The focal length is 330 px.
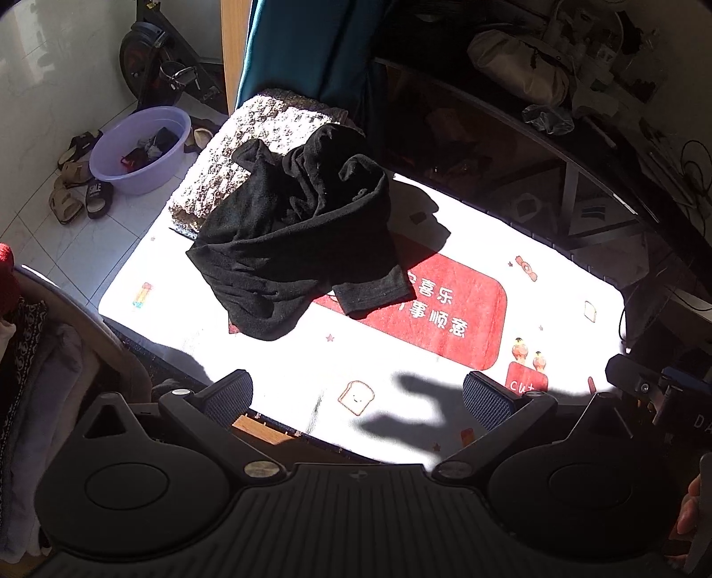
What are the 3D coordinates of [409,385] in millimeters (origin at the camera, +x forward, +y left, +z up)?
(457, -74, -129)

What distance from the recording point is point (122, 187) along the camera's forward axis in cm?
96.8

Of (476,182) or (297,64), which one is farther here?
(476,182)

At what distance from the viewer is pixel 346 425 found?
0.42 meters

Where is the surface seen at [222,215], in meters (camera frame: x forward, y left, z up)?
(0.428, 0.188, 0.111)

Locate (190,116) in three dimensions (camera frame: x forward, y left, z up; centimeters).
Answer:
(117.0, 73.4, 78.7)

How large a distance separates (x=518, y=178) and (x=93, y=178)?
1673 millimetres

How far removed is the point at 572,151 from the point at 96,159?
1518 millimetres

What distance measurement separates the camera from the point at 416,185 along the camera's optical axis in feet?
2.05

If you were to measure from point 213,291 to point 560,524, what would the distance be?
19.01 inches

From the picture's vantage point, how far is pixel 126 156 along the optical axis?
1100mm

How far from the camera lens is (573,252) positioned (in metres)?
0.70

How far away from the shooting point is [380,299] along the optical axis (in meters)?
0.50

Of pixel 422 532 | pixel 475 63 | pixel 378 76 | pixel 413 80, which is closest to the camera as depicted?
pixel 422 532

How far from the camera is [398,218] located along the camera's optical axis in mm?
578

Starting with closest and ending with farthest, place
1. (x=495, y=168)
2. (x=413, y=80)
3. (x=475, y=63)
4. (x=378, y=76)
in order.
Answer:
(x=475, y=63) < (x=378, y=76) < (x=413, y=80) < (x=495, y=168)

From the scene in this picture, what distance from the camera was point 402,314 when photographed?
501mm

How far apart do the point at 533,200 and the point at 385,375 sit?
83.0 centimetres

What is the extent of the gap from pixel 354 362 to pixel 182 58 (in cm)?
127.2

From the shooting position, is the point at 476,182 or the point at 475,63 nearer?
the point at 475,63

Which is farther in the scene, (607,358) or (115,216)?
(115,216)

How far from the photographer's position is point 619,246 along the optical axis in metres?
0.74

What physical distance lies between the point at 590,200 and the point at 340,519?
1.09m
